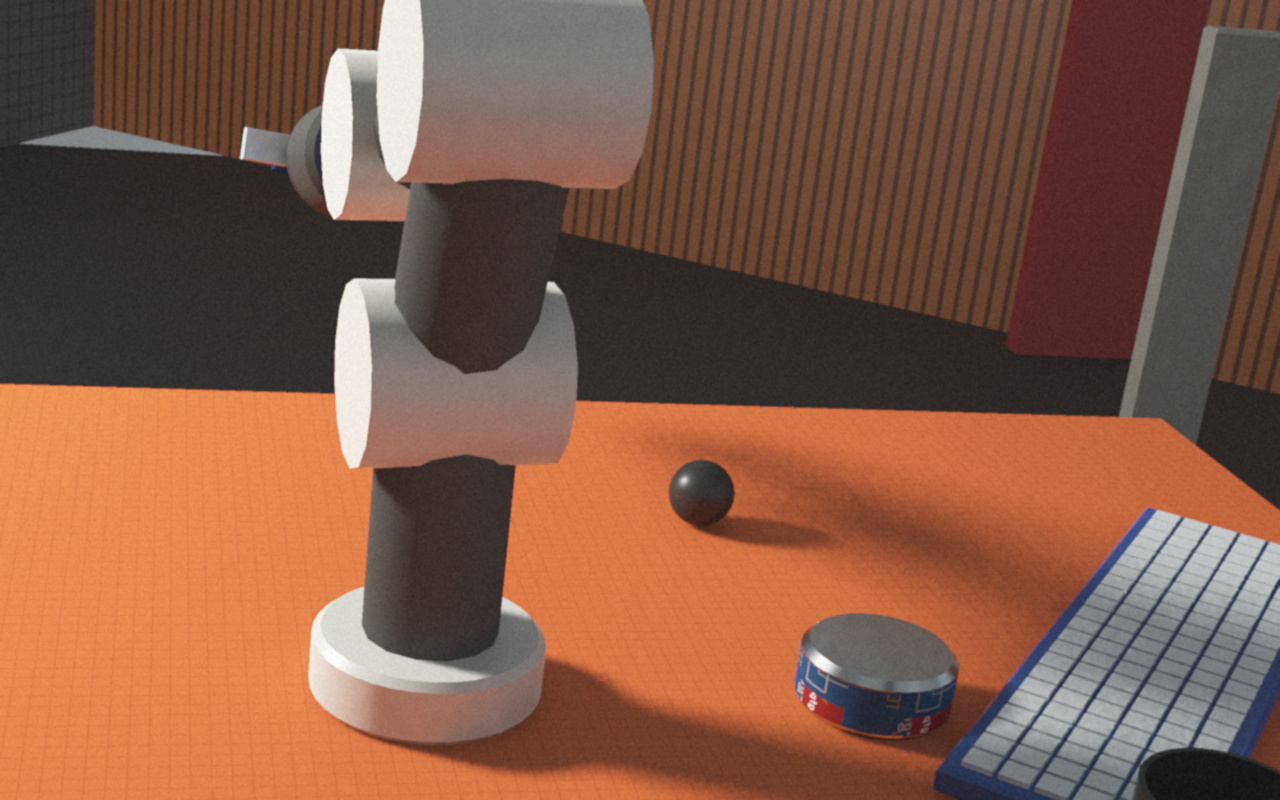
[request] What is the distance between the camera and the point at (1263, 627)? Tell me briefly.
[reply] The camera is 44.5 inches from the point at (1263, 627).
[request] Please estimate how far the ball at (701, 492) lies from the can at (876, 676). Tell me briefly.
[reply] Somewhere around 9.8 inches.
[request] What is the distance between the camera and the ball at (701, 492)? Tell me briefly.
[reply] Somewhere near 46.9 inches.
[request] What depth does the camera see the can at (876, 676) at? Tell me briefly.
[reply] Roughly 38.3 inches.
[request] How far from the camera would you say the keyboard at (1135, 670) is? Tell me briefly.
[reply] 41.5 inches.
